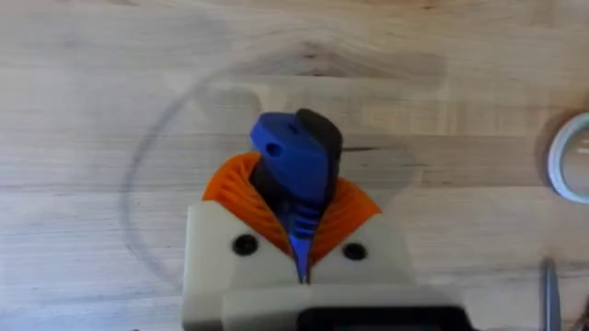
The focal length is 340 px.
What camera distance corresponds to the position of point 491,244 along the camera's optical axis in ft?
1.035

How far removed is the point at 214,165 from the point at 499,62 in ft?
0.840

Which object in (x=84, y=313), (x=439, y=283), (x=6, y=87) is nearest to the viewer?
(x=6, y=87)

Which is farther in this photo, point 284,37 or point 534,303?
point 534,303

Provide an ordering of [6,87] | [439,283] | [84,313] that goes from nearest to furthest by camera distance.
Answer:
[6,87]
[84,313]
[439,283]

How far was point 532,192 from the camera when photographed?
1.030 feet

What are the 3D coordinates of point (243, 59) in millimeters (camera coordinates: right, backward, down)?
(-42, -256, -77)

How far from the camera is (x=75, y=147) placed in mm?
245

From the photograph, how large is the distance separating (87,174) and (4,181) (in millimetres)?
55

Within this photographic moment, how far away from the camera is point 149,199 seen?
259 millimetres

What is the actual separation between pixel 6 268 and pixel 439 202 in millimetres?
348

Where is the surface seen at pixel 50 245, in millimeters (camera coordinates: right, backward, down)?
(-186, -252, 63)

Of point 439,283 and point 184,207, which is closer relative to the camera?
point 184,207

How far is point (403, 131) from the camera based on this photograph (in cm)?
28.5

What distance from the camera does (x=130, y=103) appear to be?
0.811ft

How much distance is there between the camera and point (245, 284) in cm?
12.8

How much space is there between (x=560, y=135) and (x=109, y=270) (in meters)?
0.395

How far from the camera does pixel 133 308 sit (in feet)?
0.884

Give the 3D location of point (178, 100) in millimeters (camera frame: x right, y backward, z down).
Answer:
(-90, -252, -45)

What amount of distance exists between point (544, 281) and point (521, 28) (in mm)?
244

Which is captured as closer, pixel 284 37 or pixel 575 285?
pixel 284 37

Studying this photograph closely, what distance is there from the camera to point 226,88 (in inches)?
10.12

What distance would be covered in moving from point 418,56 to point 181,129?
0.652ft
